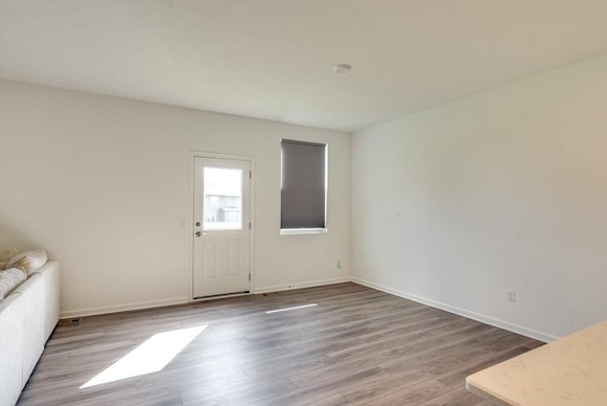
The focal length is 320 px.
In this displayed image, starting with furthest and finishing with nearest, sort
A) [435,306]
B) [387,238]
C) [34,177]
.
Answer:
1. [387,238]
2. [435,306]
3. [34,177]

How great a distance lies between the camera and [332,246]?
18.9 ft

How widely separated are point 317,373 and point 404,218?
9.50 ft

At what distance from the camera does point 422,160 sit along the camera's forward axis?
4.61 meters

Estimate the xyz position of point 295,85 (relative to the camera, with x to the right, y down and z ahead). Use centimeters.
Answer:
(-9, -132, 365)

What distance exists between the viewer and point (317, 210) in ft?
18.5

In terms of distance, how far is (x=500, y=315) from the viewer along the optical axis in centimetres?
362

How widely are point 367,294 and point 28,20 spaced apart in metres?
4.86

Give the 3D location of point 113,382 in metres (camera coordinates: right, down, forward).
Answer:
(-1.45, 1.37, 2.44)

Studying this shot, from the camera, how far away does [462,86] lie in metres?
3.68

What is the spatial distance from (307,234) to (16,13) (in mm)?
4274

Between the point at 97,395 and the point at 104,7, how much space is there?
2743 millimetres

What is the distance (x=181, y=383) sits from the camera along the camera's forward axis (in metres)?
2.44

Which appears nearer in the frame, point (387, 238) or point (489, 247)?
point (489, 247)

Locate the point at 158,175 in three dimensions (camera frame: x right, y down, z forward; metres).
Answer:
(-1.95, -0.37, 4.33)

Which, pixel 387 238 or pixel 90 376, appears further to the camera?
pixel 387 238

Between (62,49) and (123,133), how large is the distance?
1359mm

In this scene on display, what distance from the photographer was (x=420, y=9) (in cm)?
229

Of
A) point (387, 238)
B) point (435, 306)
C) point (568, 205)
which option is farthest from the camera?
point (387, 238)

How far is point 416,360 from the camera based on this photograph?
112 inches

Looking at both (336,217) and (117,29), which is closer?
(117,29)

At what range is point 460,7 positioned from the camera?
7.44 feet

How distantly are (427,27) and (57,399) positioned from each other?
382 cm
